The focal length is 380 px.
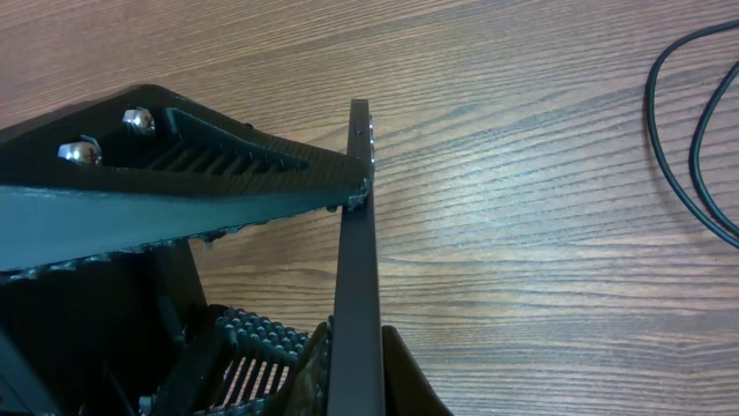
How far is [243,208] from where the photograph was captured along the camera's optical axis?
0.08m

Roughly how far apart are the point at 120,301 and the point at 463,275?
0.23 meters

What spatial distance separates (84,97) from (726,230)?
610 millimetres

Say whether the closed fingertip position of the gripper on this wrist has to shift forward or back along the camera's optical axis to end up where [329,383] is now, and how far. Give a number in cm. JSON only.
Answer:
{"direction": "back", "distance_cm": 3.3}

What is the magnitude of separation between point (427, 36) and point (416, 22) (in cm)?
1.8

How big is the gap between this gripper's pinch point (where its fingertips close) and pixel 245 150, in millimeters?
59

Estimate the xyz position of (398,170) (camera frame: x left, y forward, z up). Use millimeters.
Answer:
(-28, 317, 30)

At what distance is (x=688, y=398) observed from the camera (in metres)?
0.24

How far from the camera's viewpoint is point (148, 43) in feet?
1.36

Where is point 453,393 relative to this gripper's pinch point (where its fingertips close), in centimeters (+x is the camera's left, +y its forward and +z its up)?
(-6.6, 18.5, -10.5)

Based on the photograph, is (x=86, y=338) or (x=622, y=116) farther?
(x=622, y=116)

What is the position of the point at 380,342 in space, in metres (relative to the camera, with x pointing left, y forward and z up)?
(-0.003, 0.067, -0.024)

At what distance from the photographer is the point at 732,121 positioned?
261mm

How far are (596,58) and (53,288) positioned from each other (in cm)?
35.3

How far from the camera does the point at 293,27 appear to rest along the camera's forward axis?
36.8 cm

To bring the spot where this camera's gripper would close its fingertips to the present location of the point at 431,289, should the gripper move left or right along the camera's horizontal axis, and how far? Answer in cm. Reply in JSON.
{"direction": "right", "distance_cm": 5.2}

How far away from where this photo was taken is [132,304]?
122 mm

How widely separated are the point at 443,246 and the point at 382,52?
7.17 inches

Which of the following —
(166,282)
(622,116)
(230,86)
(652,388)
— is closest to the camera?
(166,282)

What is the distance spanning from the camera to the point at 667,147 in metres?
0.27

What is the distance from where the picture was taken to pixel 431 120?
31.7cm

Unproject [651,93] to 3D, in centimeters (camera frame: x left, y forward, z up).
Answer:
(-20.9, 27.2, 8.3)

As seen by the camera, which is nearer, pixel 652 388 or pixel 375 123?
pixel 652 388

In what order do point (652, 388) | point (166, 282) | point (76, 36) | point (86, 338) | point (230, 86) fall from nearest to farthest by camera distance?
point (86, 338) < point (166, 282) < point (652, 388) < point (230, 86) < point (76, 36)

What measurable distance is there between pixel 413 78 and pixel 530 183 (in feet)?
0.43

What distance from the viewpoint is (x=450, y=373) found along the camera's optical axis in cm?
28.2

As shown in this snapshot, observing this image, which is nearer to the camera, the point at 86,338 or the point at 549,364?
the point at 86,338
